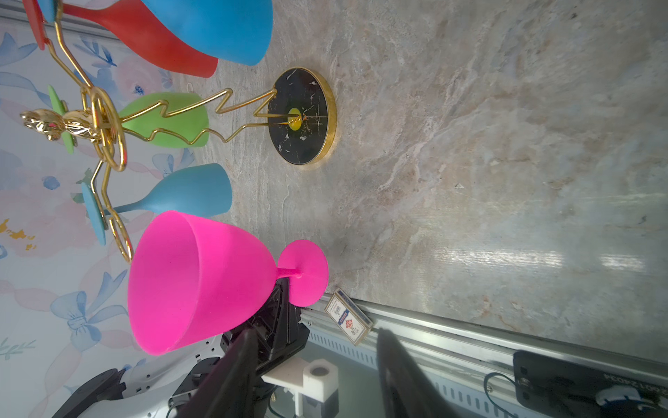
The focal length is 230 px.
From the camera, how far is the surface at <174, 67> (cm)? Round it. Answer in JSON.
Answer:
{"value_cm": 31}
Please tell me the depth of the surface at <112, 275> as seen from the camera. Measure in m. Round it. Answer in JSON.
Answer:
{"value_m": 0.63}
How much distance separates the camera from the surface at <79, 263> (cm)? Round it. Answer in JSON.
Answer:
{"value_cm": 58}
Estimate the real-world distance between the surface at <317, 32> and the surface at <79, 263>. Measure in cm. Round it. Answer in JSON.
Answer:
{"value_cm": 74}
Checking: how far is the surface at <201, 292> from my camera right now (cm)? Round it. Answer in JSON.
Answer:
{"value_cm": 13}
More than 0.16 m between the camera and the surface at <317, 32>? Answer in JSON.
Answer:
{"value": true}
